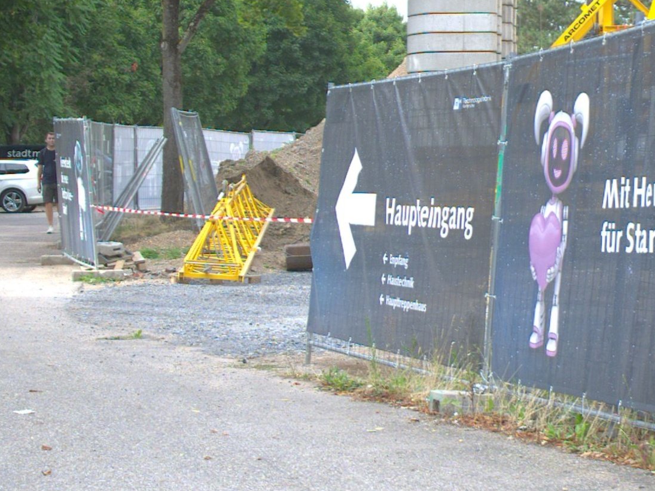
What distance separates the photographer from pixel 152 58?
259 ft

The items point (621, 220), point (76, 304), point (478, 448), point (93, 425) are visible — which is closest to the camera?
point (621, 220)

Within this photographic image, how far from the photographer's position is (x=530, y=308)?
1094 centimetres

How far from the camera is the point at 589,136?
10238mm

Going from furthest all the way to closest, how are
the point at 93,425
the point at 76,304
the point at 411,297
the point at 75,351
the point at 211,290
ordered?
the point at 211,290 > the point at 76,304 > the point at 75,351 > the point at 411,297 > the point at 93,425

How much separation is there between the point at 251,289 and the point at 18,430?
38.7 feet

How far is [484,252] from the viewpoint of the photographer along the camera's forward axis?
38.6 feet

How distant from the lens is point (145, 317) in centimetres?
2005

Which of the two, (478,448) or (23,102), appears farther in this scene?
(23,102)

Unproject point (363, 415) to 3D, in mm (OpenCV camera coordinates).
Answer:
(208, 985, 11935)

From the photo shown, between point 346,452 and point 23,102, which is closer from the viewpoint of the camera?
point 346,452

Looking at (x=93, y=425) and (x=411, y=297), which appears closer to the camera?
(x=93, y=425)

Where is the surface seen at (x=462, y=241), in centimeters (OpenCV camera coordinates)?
(80, -2, 1215)

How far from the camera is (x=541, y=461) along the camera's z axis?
9.87m

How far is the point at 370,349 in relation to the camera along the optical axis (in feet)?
44.9

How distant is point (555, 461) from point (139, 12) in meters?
60.3

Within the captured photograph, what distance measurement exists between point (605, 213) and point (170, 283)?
14735 millimetres

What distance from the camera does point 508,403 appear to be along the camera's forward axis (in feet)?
36.2

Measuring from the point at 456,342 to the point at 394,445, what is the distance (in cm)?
165

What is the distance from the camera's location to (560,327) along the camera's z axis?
10.5 m

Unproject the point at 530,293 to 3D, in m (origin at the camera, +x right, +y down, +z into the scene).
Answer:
(1.09, 0.25, 10.90)

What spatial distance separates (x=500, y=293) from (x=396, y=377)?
2744 mm

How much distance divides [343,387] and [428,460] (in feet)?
9.86
